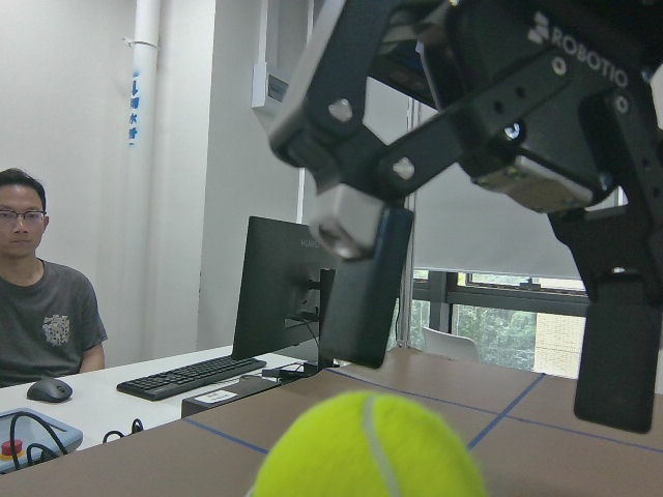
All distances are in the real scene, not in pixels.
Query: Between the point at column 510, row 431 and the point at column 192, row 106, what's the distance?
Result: about 2.190 meters
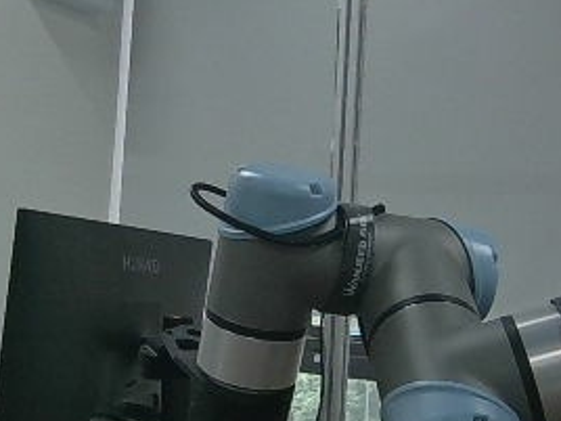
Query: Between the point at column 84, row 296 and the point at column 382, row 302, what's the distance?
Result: about 0.582 meters
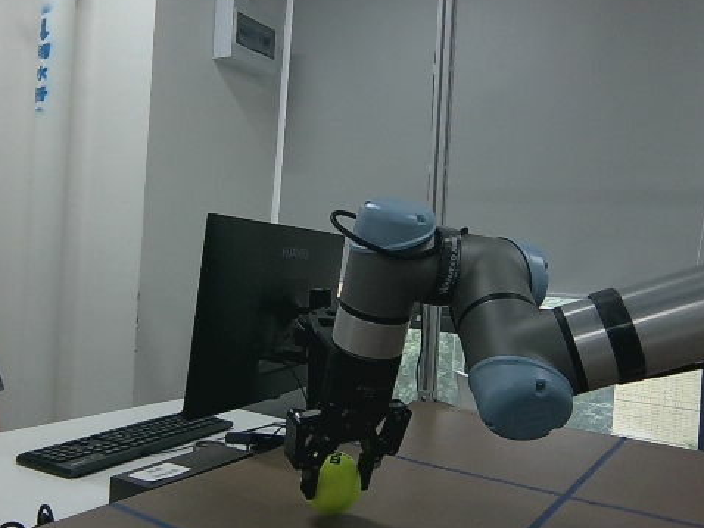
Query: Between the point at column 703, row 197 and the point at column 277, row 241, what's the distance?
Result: about 1.623 meters
